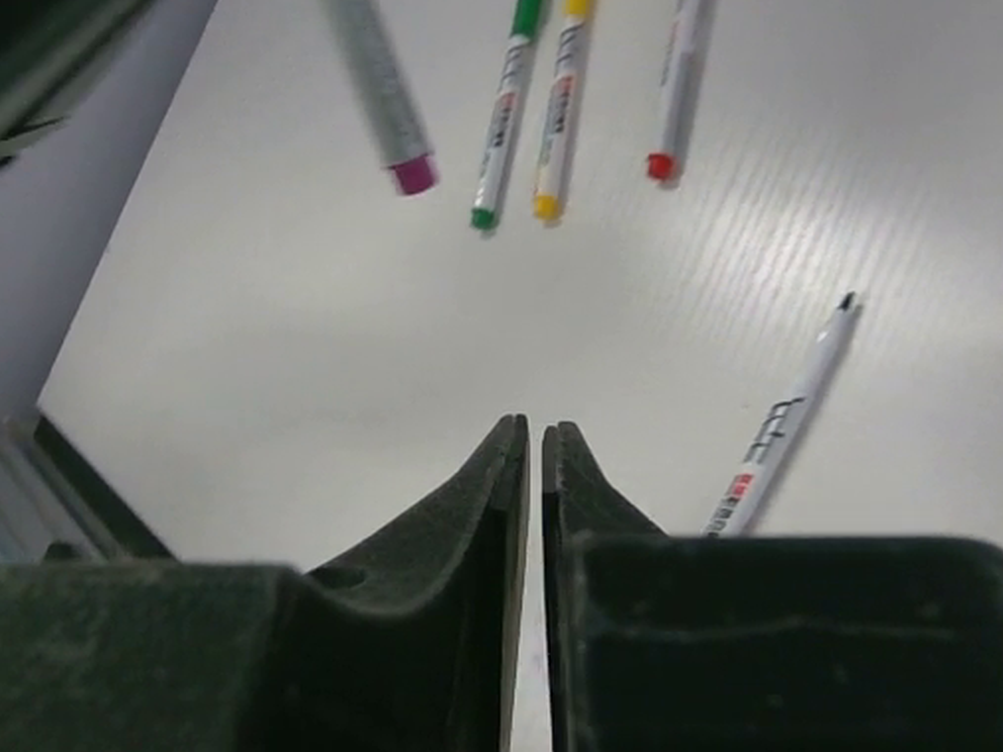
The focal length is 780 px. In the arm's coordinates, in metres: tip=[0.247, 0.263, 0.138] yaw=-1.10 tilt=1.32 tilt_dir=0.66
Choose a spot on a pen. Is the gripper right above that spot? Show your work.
Pen: pixel (560, 117)
Spot straight below the gripper: (797, 513)
Error right in the picture ≈ -0.086 m
Error up in the picture ≈ 0.182 m
Picture right, in the arm's axes = (cos(yaw), sin(yaw)) = (cos(-1.10), sin(-1.10)) = (0.454, -0.891)
Picture up, in the arm's axes = (-sin(yaw), cos(yaw)) = (0.891, 0.454)
Move = error right × picture right + error up × picture up = -0.086 × (0.454, -0.891) + 0.182 × (0.891, 0.454) = (0.123, 0.159) m
Goal = tip + move = (0.247, 0.263) + (0.123, 0.159) = (0.370, 0.422) m
Length of the move = √(0.123² + 0.159²) = 0.201 m
Lined up (within 0.02 m)? 0.201 ≥ 0.02, so no
